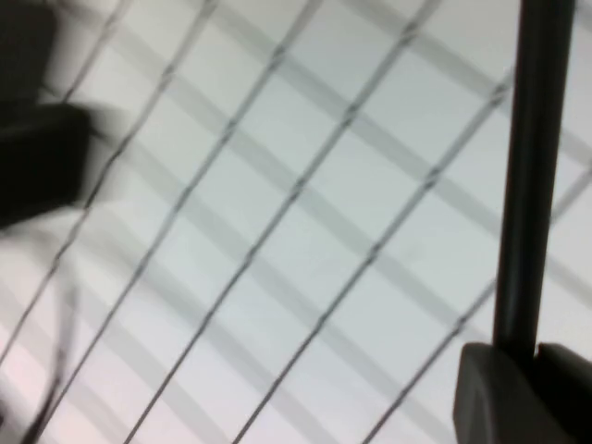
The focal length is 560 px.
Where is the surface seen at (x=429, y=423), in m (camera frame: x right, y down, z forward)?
(0.059, 0.083, 0.248)

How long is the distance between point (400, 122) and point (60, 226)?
202 mm

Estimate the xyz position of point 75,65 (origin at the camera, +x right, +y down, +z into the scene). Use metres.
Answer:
(-0.122, -0.094, 0.315)

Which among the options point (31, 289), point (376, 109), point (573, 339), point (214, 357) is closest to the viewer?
point (573, 339)

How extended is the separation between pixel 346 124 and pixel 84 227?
0.529 ft

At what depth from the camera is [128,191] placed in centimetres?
30.5

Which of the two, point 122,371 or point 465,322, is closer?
point 465,322

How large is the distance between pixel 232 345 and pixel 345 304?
0.213 ft

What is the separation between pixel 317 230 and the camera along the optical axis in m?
0.265

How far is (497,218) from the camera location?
235mm

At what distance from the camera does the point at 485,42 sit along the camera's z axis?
23.5cm

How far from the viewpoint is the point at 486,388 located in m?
0.095

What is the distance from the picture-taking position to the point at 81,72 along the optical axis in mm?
313

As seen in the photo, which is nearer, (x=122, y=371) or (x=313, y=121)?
(x=313, y=121)

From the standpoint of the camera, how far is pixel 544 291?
0.750 feet

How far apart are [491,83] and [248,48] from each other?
0.116 m

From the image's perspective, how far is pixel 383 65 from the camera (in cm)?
25.1
